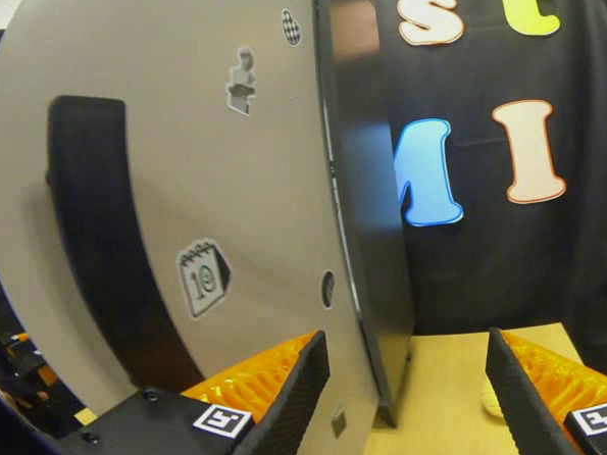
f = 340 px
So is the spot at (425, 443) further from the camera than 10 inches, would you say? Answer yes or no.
Yes.

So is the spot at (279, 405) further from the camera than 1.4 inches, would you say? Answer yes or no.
Yes.

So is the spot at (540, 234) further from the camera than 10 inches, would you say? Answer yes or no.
Yes.

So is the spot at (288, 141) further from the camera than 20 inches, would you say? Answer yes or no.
No.

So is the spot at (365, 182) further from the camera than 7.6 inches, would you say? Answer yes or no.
Yes.

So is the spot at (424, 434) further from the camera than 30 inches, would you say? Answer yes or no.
No.

